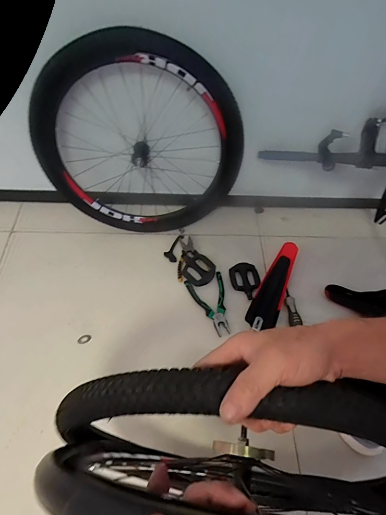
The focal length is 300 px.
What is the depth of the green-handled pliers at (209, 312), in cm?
85.6
